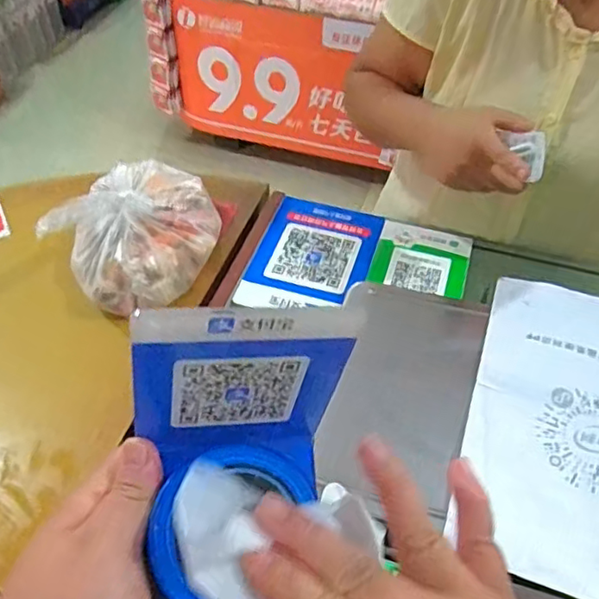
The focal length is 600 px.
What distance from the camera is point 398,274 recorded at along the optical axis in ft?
2.533

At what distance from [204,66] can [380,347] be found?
74.96 inches

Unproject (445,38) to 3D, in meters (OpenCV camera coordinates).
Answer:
(0.166, -0.297, 0.682)

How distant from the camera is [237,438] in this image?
303 mm

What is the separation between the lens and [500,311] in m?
0.570

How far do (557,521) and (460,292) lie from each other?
1.180 ft

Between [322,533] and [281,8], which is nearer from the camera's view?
[322,533]

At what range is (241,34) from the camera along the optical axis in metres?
2.047

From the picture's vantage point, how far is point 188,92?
2.277 m

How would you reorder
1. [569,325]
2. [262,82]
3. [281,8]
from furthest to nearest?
1. [262,82]
2. [281,8]
3. [569,325]

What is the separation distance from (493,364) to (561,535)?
14.8 cm

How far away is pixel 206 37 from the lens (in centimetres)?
211.1

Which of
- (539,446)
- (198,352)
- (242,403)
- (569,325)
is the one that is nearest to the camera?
(198,352)

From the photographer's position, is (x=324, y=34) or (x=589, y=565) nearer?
(x=589, y=565)

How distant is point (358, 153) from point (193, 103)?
66.3cm

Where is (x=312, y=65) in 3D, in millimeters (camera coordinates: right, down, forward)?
(46, -805, 2062)

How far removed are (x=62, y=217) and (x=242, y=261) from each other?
0.224 meters

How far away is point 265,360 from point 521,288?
0.417 m

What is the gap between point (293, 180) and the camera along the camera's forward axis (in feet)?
7.885

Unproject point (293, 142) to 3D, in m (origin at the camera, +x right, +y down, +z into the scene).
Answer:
(-0.021, -0.591, 2.264)

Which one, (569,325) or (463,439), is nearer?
(463,439)

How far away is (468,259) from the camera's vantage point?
31.17 inches

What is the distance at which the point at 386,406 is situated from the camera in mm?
502
